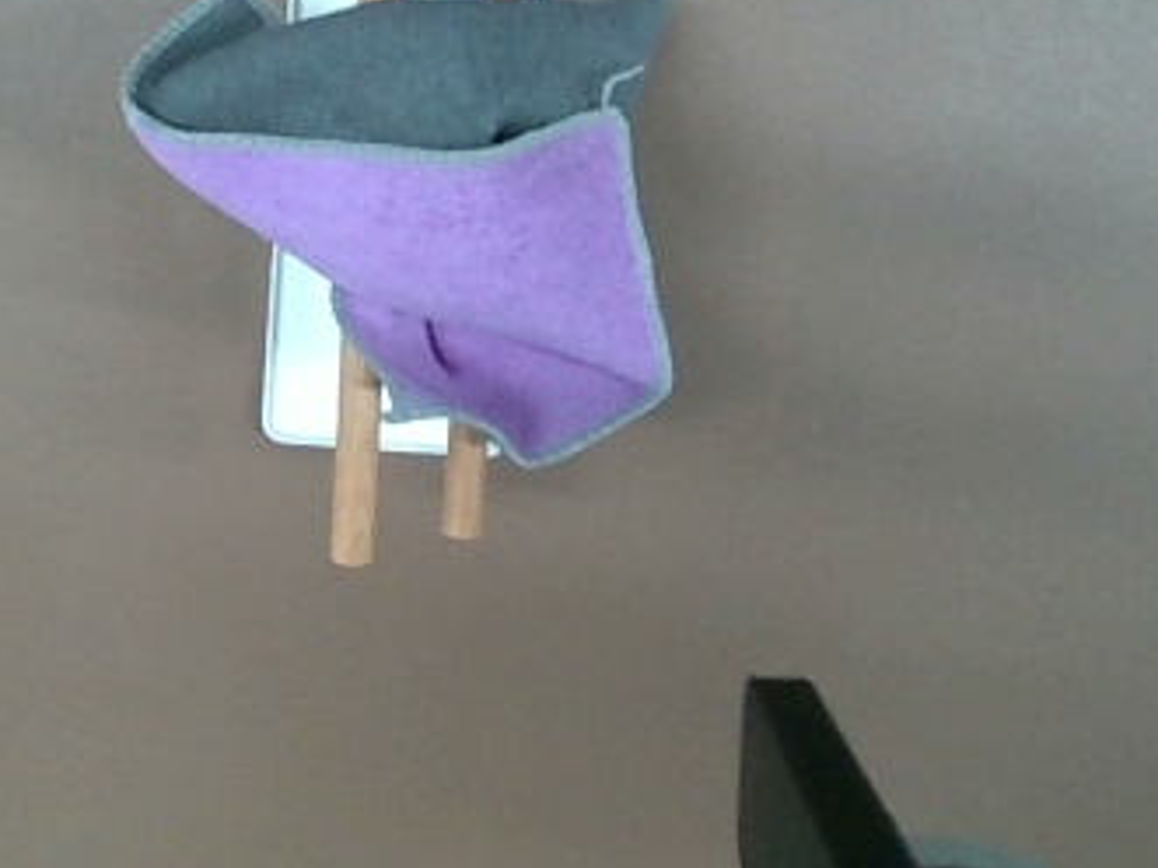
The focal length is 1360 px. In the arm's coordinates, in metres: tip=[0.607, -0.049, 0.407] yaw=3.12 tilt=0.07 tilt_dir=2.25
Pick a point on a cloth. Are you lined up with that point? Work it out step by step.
Cloth: pixel (432, 148)
Going straight down, the gripper lands at: (362, 321)
Error right in the image ~ 0.023 m
Error up in the image ~ 0.056 m
Image right, in the arm's axes = (cos(yaw), sin(yaw)) = (cos(3.12), sin(3.12)) = (-1.000, 0.022)
Image up, in the arm's axes = (-sin(yaw), cos(yaw)) = (-0.022, -1.000)
Move = error right * image right + error up * image up = 0.023 * (-1.000, 0.022) + 0.056 * (-0.022, -1.000) = (-0.024, -0.055) m
Goal = tip + move = (0.607, -0.049) + (-0.024, -0.055) = (0.583, -0.104) m
Distance to move = sqrt((-0.024)**2 + (-0.055)**2) = 0.060 m
Lined up (within 0.02 m)? 0.060 >= 0.02, so no
